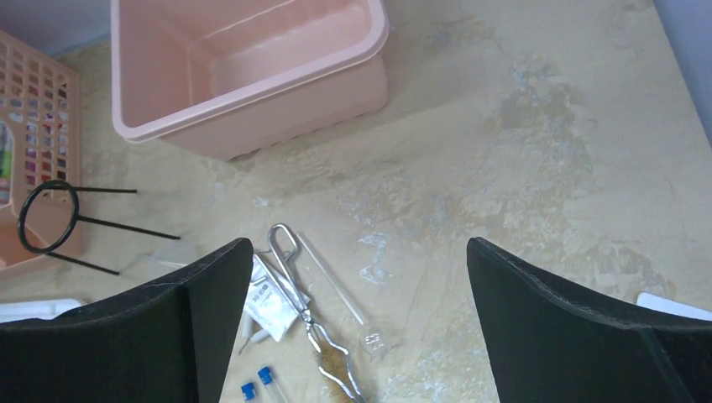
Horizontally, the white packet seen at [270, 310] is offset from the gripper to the left.
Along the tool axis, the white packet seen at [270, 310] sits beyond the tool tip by 88 mm.
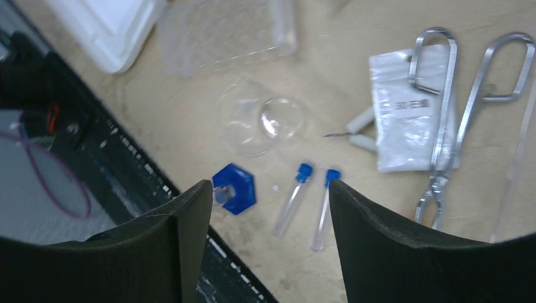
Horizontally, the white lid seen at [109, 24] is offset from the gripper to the left.
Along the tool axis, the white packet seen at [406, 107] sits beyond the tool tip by 83 mm.
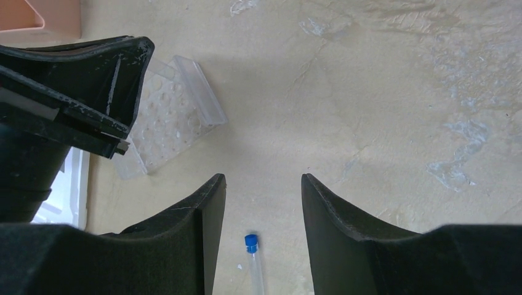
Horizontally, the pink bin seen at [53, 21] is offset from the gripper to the left.
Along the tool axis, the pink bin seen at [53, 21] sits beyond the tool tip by 226 mm.
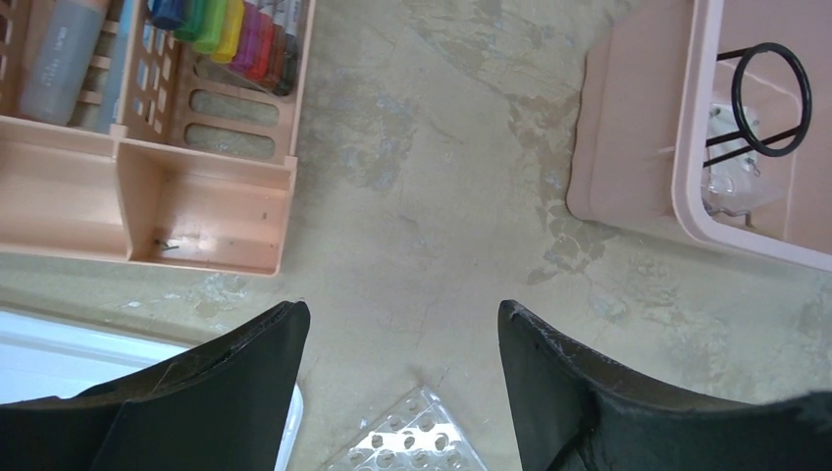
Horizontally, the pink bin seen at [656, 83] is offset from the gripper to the right.
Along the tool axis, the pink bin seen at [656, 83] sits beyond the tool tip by 194 mm.
